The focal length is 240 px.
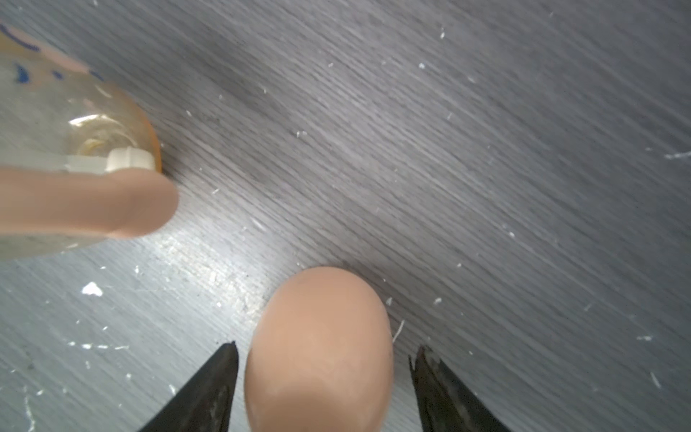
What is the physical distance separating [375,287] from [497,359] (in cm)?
6.0

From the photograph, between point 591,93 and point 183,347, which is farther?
point 183,347

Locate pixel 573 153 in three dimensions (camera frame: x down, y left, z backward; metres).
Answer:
(-0.025, -0.100, -0.100)

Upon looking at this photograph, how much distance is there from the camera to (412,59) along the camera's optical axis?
4.10 inches

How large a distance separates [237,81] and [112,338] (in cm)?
13.5

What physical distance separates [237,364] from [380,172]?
0.10 meters

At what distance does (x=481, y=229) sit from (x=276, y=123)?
0.10 m

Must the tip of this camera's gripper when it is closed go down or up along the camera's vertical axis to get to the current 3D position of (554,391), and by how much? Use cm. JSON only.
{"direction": "down", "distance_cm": 1.9}

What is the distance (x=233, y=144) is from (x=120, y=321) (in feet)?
0.33

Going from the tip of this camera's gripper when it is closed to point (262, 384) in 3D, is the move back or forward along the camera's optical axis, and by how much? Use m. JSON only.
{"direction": "back", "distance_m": 0.018}

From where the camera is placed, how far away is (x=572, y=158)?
100 mm

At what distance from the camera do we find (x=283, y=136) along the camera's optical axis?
4.36 inches

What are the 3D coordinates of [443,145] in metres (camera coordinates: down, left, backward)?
(-0.029, -0.048, -0.104)

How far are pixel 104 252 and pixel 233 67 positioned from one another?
10.7cm

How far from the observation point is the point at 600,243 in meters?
0.10

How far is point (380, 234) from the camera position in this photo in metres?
0.11

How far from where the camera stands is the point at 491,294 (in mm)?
105

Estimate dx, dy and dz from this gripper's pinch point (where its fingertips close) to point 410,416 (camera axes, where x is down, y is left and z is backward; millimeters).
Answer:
(34, -35, -15)

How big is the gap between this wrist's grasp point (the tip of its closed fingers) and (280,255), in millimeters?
46

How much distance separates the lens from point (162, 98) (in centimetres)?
11.6

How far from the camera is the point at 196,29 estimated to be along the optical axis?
0.11 metres

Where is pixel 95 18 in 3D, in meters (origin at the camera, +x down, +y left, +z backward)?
(-0.090, 0.115, -0.117)

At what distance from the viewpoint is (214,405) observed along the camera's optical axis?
0.263 ft
